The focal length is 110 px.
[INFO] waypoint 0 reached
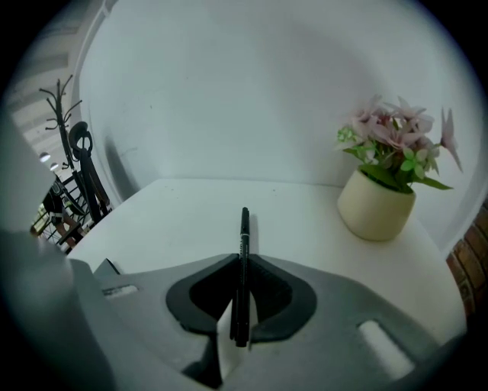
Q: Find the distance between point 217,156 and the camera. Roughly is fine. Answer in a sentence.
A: It's about 30 cm away.
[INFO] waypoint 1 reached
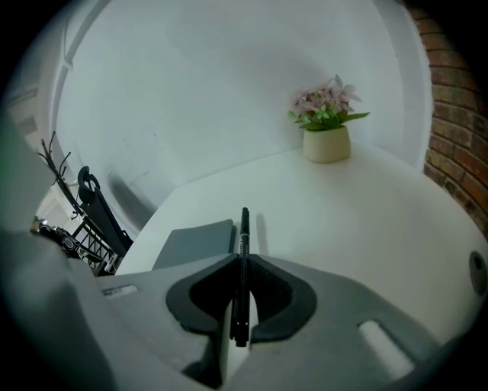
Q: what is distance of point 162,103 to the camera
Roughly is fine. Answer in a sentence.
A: It's roughly 32 cm from the lens.
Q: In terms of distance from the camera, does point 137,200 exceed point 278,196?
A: yes
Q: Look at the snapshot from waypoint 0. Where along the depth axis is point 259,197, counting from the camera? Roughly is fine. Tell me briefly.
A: Maybe 23 cm.
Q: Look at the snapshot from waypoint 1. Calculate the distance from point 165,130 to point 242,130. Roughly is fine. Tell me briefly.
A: Roughly 31 cm.
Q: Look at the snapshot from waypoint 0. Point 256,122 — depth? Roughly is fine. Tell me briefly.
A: About 23 cm from the camera.
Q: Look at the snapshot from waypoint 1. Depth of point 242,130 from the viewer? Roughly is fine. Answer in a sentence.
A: Its depth is about 37 cm.
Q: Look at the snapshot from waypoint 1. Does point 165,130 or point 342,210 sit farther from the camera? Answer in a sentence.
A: Point 165,130 is further.
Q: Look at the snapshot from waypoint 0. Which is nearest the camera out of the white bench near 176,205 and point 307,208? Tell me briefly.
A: Should be point 307,208.
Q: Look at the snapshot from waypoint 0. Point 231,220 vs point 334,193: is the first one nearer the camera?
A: yes
